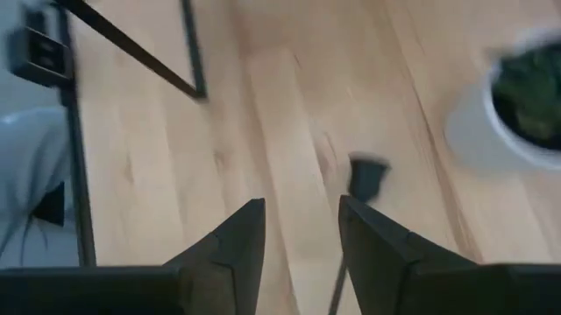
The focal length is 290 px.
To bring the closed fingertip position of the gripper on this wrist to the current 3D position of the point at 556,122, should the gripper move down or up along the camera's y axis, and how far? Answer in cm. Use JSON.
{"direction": "up", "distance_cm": 3.6}

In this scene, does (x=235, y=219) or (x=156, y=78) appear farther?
(x=156, y=78)

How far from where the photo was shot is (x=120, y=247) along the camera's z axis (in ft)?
0.913

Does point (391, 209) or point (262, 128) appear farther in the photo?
point (262, 128)

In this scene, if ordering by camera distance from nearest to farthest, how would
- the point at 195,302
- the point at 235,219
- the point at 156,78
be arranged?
the point at 195,302 < the point at 235,219 < the point at 156,78

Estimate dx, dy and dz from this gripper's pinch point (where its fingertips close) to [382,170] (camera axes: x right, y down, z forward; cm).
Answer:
(7.2, -0.9, 11.7)

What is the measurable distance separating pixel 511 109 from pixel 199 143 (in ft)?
0.785

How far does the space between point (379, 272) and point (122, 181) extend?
0.287m

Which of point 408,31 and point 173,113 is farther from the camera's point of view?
point 173,113

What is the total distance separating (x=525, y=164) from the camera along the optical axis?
0.509 feet

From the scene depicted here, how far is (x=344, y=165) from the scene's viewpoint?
0.239 metres

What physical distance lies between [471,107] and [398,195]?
8.5cm

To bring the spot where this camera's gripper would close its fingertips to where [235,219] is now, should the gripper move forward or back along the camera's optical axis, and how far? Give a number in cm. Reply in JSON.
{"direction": "back", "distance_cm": 2.8}

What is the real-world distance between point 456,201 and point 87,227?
1.133 ft

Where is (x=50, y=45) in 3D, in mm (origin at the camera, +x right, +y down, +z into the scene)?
(-246, -122, 301)

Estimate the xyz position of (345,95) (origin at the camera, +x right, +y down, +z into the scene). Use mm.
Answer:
(58, -55, 247)

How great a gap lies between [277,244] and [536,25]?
0.883ft

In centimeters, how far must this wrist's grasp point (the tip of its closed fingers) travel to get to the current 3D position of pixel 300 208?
13.5

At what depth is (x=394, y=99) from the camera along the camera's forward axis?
23.7cm

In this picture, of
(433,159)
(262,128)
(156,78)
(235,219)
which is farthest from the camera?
(156,78)

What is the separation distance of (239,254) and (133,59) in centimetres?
32.2

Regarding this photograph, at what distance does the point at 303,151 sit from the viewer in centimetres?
24.9

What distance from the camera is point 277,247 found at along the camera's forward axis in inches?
9.53

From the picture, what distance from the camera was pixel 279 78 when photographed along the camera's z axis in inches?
10.45

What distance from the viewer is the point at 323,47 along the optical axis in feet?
0.851

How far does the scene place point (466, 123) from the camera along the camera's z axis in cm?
17.8

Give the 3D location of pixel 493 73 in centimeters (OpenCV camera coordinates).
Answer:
(11.9, -4.8, 15.6)
